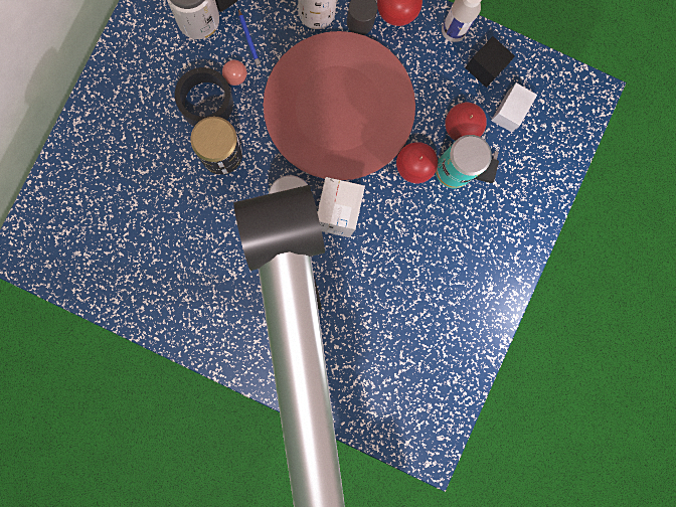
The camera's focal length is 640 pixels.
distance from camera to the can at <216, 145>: 39.8 inches
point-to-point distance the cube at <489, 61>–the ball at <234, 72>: 17.2 inches
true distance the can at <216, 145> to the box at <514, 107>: 20.2 inches
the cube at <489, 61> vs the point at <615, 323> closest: the cube at <489, 61>
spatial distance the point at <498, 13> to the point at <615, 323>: 38.7 inches
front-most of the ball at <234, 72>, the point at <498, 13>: the ball at <234, 72>
